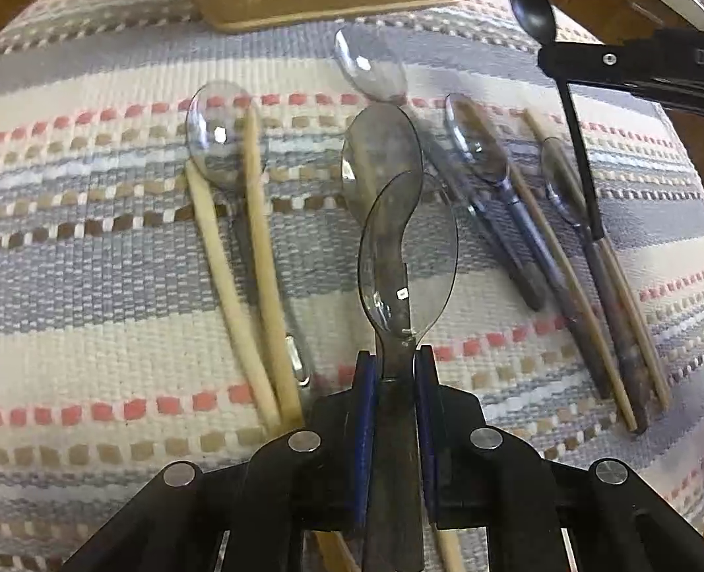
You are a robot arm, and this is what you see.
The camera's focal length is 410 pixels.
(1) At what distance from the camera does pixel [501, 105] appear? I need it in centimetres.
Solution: ~21.6 cm
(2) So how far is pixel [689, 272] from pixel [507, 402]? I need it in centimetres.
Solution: ~20.8 cm
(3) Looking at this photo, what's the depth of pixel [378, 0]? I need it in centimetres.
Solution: ~20.8 cm
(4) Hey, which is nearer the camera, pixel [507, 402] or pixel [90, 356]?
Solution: pixel [90, 356]
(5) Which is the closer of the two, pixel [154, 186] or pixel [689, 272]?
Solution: pixel [154, 186]
